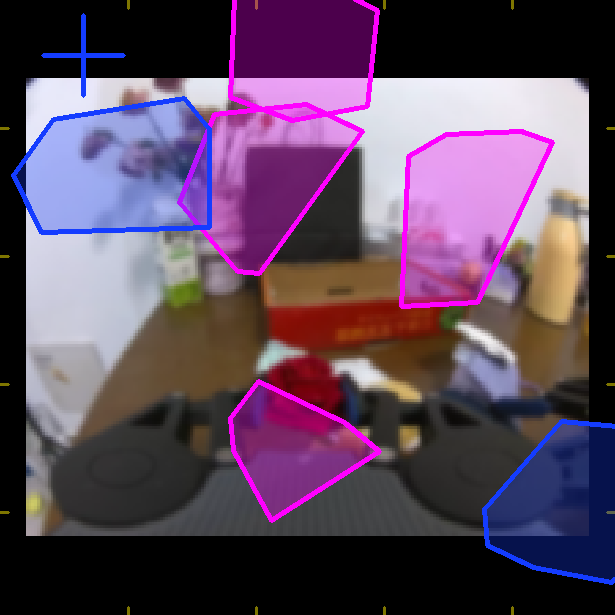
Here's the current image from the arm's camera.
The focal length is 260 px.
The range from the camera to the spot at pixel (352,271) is 22.1 inches.
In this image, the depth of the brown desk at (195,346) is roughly 14.6 inches.
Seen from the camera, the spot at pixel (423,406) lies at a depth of 3.7 inches.
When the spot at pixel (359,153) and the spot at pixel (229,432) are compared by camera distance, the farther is the spot at pixel (359,153).
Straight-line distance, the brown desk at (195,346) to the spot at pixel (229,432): 13.2 inches.
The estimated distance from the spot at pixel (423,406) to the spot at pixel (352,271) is 19.2 inches.
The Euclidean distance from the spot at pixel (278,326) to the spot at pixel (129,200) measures 22.5 inches.
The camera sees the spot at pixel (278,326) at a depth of 13.0 inches.
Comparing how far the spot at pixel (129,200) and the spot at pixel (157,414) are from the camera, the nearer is the spot at pixel (157,414).
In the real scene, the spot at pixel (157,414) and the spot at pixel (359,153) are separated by 23.1 inches, point to point.
